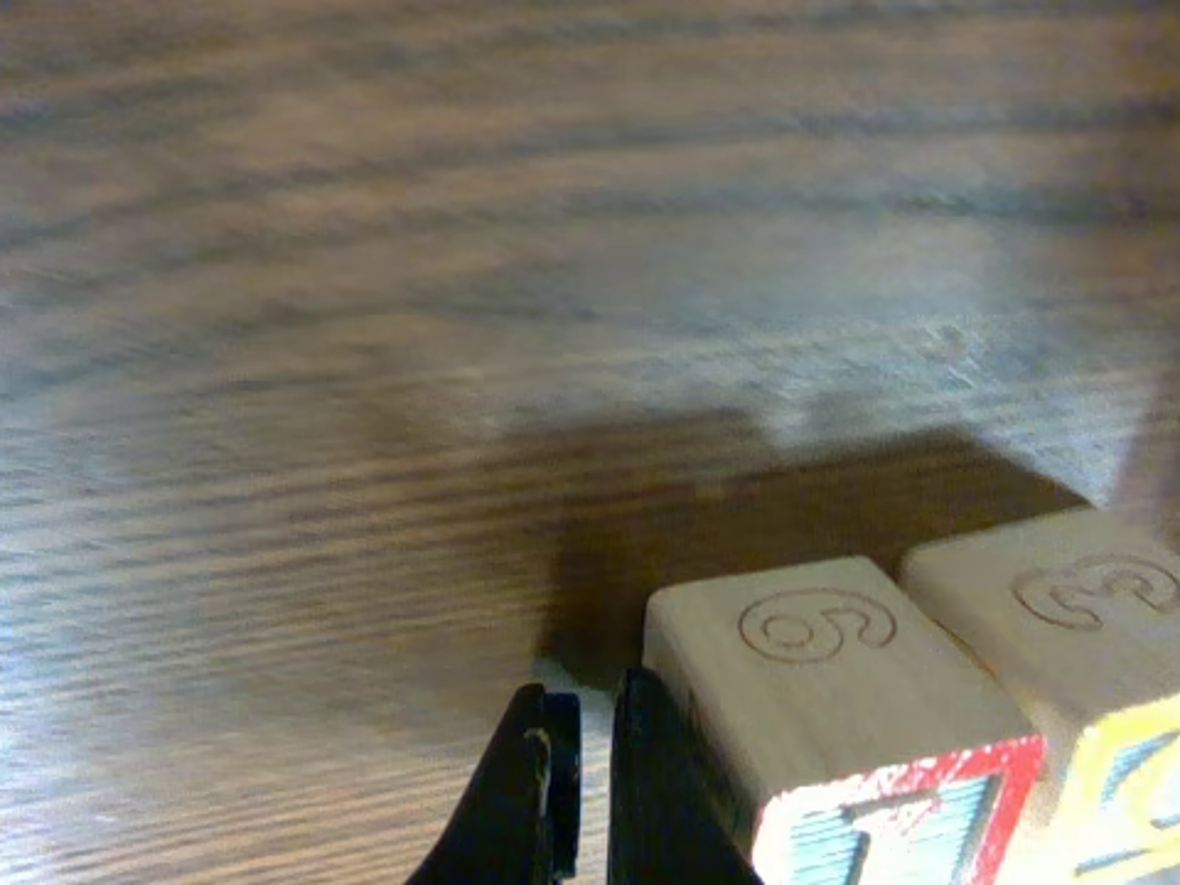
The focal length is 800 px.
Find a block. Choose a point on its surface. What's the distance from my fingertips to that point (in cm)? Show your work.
Where the fingertips would meet: pixel (556, 726), depth ≈ 9.5 cm
Block: pixel (871, 741), depth ≈ 7.4 cm
Ahead = object depth - fingertip depth = 7.4 - 9.5 = -2.1 cm
Right of the fingertips ≈ 2.9 cm
Down from the fingertips ≈ -0.6 cm
Straight-line distance = sqrt(ahead^2 + right^2 + down^2) = sqrt((-2.1)^2 + 2.9^2 + (-0.6)^2) = 3.6 cm
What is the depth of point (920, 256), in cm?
8.3
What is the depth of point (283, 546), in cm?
8.1
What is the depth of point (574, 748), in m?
0.075
